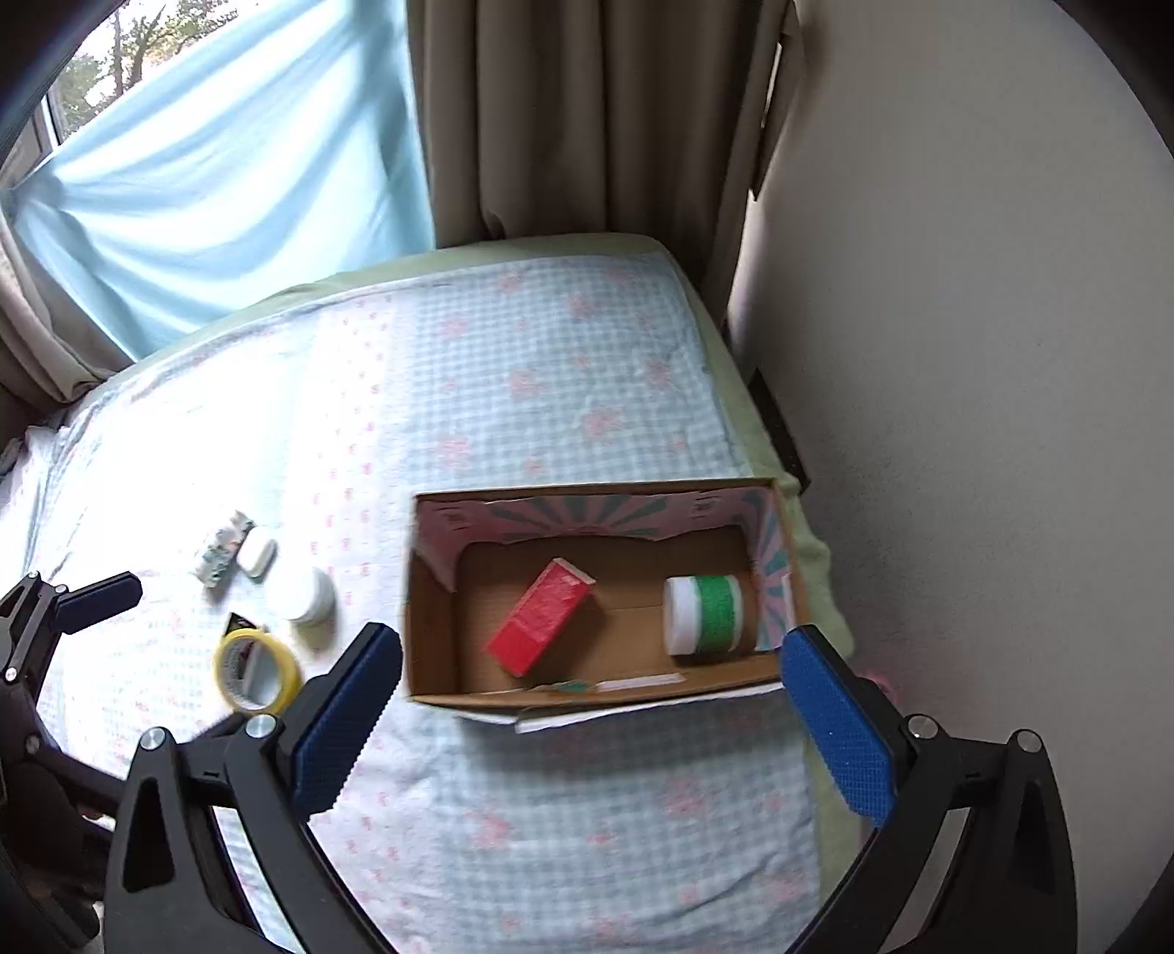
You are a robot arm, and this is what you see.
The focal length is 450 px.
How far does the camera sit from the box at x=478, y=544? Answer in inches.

I'd say 17.6 inches.

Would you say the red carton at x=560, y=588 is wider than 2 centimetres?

Yes

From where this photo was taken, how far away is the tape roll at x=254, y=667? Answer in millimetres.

388 millimetres from the camera.

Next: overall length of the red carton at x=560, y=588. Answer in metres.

That's around 0.107 metres.

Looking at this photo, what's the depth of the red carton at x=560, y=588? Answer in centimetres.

Looks like 39.3 centimetres.

